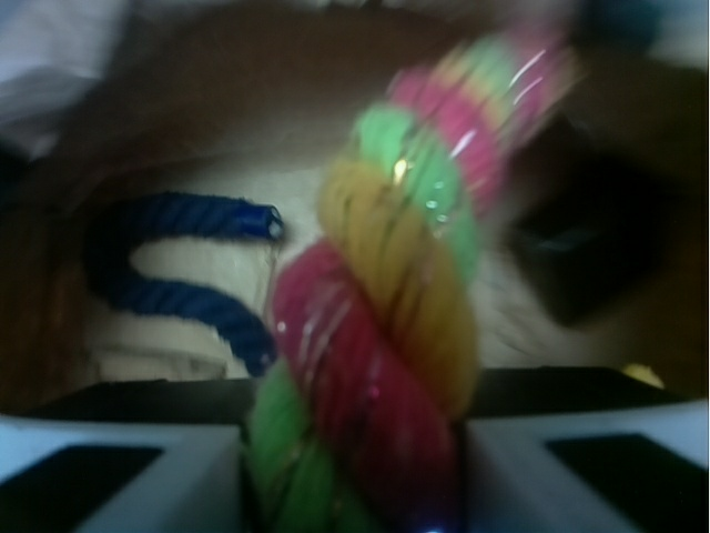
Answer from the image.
Q: I want to know how far pixel x=31, y=106 is from pixel x=216, y=272. Report lengths in centimetres. A rough figure will do.
A: 10
Q: Pixel x=29, y=253 and pixel x=84, y=366: distance, in centimetres? A rough figure will do.
A: 5
Q: distance pixel x=188, y=259 and pixel x=101, y=132
Report lengths in centimetres. A rough figure will do.
A: 6
